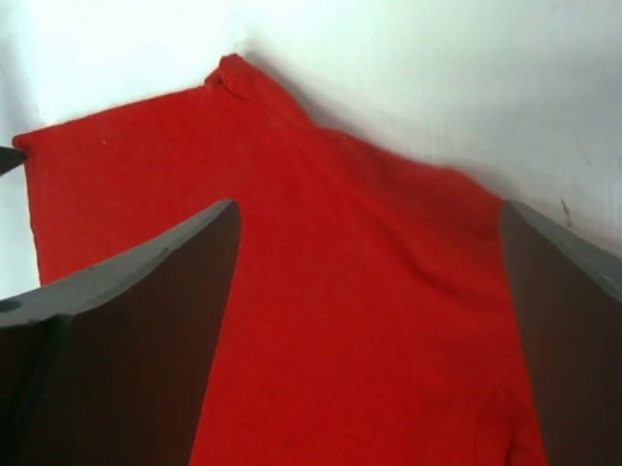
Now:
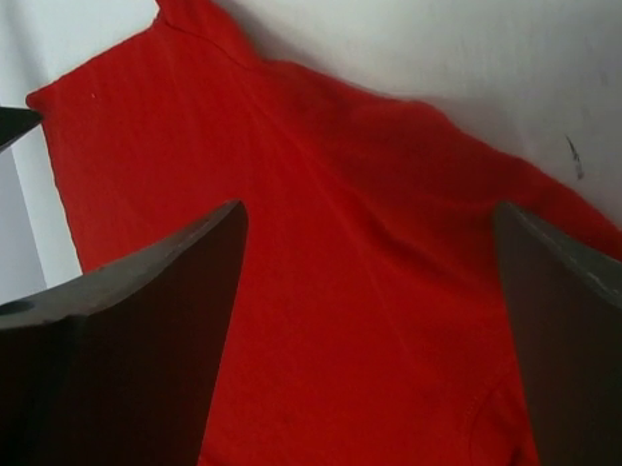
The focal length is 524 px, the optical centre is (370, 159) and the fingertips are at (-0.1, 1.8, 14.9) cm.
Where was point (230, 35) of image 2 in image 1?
[287, 105]
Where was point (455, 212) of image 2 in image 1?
[478, 248]
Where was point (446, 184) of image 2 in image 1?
[471, 228]
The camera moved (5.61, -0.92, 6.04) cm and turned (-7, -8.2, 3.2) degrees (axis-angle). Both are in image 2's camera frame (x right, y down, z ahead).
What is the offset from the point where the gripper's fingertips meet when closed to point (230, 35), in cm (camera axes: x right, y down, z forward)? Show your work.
Same point in image 1: (287, 105)
Lens distortion: small
Corrected for the turn = (287, 105) rotated by (7, 8.2, -3.2) degrees = (357, 43)
Disparity in x = 357 - 230 = 127 px
Pixels from centre = 357 - 370 = -13 px
Depth = (focal length * move right - pixels from centre * move ahead) / disparity = (524 * 5.61 - (-13) * 6.04) / 127 = (2939.64 - (-78.52)) / 127 = 3018.16 / 127 = 23.8 cm
Right of the camera = (x - centre x) * depth / focal length = (230 - 370) * 23.8 / 524 = -6.4 cm
Down from the camera = (y - centre y) * depth / focal length = (35 - 159) * 23.8 / 524 = -5.6 cm
Offset = (right, down, depth) - fingertips = (-6.4, -5.6, 23.8) - (-0.1, 1.8, 14.9) = (-6.3, -7.4, 8.9) cm
Is that point where the fingertips would close? no
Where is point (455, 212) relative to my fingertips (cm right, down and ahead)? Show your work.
Same point in image 1: (478, 248)
Lens distortion: small
Corrected for the turn = (478, 248) rotated by (7, 8.2, -3.2) degrees = (560, 177)
Disparity in x = 560 - 455 = 105 px
Pixels from centre = 560 - 370 = 190 px
Depth = (focal length * move right - pixels from centre * move ahead) / disparity = (524 * 5.61 - 190 * 6.04) / 105 = (2939.64 - 1147.6) / 105 = 1792.04 / 105 = 17.1 cm
Right of the camera = (x - centre x) * depth / focal length = (455 - 370) * 17.1 / 524 = 2.8 cm
Down from the camera = (y - centre y) * depth / focal length = (212 - 159) * 17.1 / 524 = 1.7 cm
Offset = (right, down, depth) - fingertips = (2.8, 1.7, 17.1) - (-0.1, 1.8, 14.9) = (2.9, -0.1, 2.2) cm
Is that point where the fingertips would close? maybe
